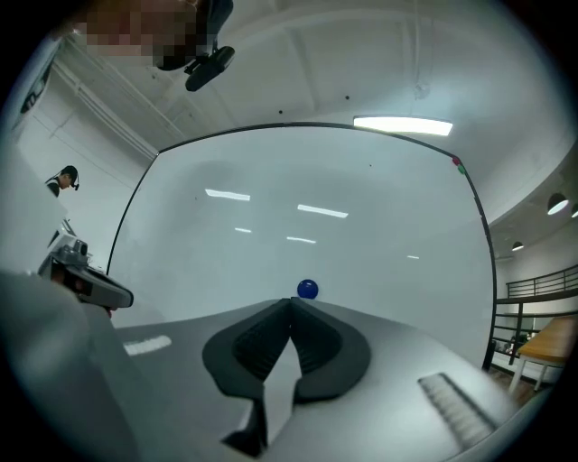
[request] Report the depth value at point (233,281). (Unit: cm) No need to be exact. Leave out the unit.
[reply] 20
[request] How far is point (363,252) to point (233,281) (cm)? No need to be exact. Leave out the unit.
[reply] 21
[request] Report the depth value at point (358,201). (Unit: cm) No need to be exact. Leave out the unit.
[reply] 23
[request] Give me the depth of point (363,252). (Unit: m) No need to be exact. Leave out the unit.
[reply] 0.20
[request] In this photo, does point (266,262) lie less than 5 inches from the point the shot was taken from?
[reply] nope
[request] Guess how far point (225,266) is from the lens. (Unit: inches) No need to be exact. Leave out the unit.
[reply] 8
